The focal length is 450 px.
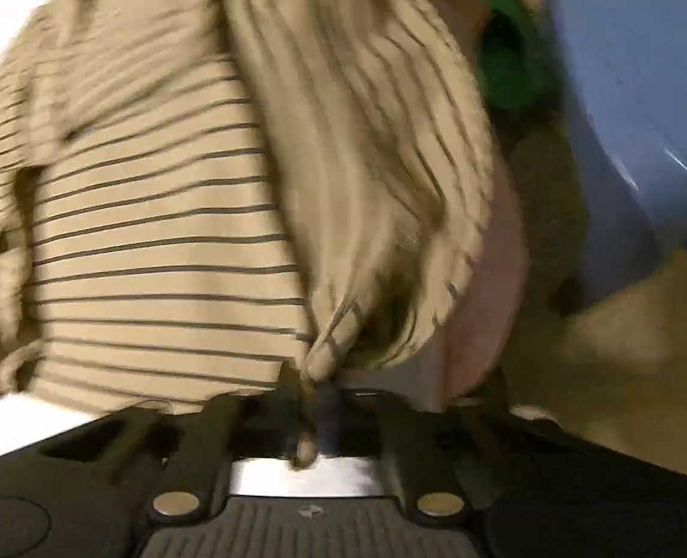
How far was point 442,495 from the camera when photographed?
63 mm

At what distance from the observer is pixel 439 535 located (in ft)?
0.182

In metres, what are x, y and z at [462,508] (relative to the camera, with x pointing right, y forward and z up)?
(0.018, 0.060, -0.034)

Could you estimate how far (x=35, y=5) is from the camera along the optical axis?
1.148 feet

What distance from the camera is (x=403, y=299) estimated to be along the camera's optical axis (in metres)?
0.131

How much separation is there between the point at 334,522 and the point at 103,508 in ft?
0.111

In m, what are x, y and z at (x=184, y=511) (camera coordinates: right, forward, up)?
(-0.023, 0.057, -0.034)

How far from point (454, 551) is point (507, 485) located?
1.6cm

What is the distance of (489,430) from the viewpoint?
0.271ft

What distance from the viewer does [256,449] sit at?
95 millimetres

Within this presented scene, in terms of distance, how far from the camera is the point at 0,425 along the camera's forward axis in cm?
28.0

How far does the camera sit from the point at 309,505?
0.205 ft

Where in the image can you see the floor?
(639,346)

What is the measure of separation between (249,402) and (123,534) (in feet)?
0.182
